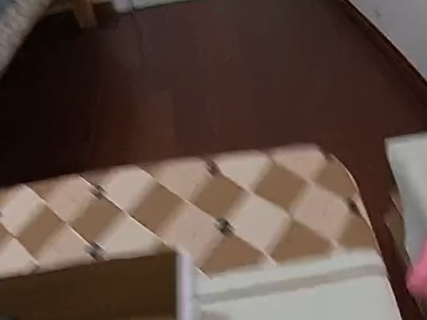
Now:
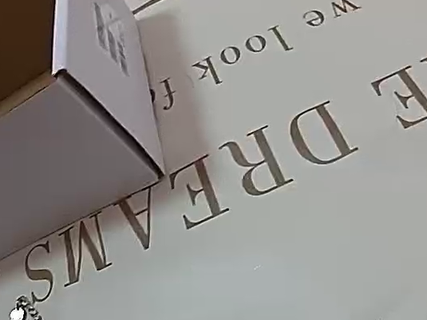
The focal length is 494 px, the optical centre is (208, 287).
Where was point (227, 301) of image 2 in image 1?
out of view
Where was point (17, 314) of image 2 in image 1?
out of view
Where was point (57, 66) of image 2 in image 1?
out of view
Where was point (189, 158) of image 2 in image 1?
out of view
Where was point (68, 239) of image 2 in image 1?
out of view
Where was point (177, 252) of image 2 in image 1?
out of view
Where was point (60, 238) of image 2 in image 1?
out of view
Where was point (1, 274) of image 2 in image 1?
out of view
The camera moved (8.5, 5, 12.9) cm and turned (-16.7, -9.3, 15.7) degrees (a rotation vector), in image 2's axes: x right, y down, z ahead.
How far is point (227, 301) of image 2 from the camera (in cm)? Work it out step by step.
Match in image 1: out of view, so can't triangulate
Depth by eye ~ 17.2 cm
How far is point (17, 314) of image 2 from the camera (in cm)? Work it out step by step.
Match in image 1: out of view, so can't triangulate
Depth by eye ~ 21.0 cm
